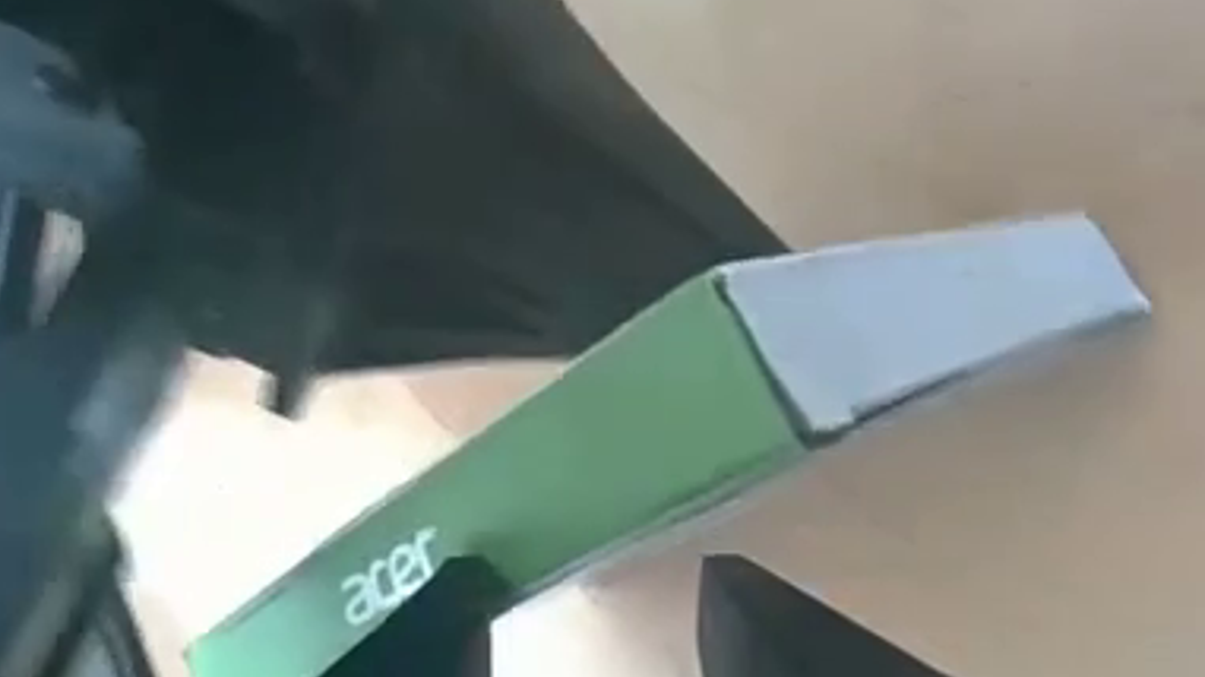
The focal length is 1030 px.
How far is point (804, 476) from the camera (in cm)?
15.9
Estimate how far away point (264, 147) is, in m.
0.118
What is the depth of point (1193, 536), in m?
0.117
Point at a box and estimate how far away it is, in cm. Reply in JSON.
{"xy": [798, 343], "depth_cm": 8.3}
